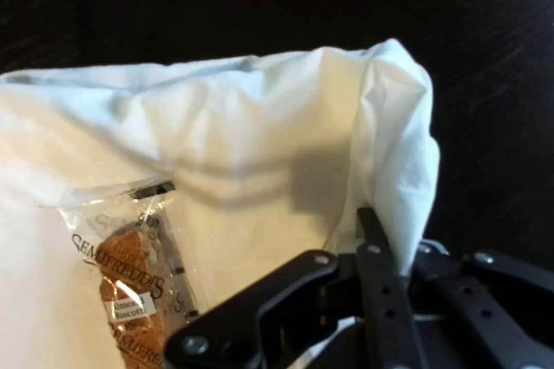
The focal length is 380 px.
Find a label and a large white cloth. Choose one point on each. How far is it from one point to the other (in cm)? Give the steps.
Label: pixel (125, 309), depth ≈ 16.3 cm
Large white cloth: pixel (287, 137), depth ≈ 16.9 cm
Difference in the image plane ≈ 10.2 cm
Depth difference = 16.9 - 16.3 = 0.6 cm
Straight-line distance = √(difference in the image plane² + depth difference²) = √(10.2² + 0.6²) = 10.2 cm
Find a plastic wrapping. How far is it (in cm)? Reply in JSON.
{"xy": [122, 229], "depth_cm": 16.8}
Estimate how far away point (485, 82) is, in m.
0.20
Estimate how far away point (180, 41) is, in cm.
17.0
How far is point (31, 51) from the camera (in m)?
0.16
